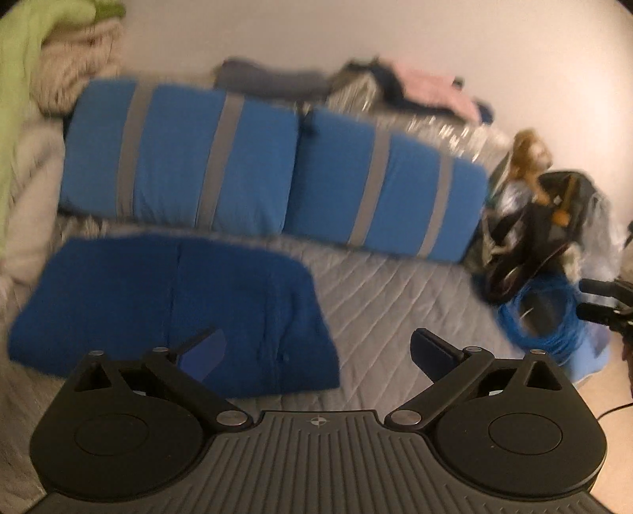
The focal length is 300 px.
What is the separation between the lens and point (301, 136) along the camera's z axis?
637 mm

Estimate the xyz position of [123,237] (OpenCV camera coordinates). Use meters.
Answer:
(-0.405, -0.056, 0.513)

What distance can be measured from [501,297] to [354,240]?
0.454m

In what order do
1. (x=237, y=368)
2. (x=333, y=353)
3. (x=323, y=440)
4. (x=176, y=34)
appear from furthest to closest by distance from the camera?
(x=176, y=34) > (x=333, y=353) > (x=237, y=368) > (x=323, y=440)

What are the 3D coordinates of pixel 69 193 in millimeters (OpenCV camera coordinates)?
(-537, -152, 451)

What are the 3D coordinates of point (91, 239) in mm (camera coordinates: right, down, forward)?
(-479, -53, 485)

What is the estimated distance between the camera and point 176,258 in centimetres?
50.7

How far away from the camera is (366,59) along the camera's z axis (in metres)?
0.766

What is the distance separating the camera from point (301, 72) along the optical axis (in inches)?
27.55

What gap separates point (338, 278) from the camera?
68.5 cm

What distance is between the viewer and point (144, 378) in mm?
80

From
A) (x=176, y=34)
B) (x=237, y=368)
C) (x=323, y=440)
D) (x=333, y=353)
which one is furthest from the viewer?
(x=176, y=34)

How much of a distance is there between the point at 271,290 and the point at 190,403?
0.454m

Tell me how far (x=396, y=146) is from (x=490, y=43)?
2.293 ft

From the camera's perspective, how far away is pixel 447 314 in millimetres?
656

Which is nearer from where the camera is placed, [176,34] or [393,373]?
[393,373]

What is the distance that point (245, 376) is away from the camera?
38.4cm

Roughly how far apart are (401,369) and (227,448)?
20.35 inches

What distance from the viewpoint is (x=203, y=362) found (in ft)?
0.356

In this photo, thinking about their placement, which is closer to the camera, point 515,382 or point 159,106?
point 515,382

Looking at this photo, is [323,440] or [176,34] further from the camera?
[176,34]

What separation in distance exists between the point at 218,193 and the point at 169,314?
0.292m
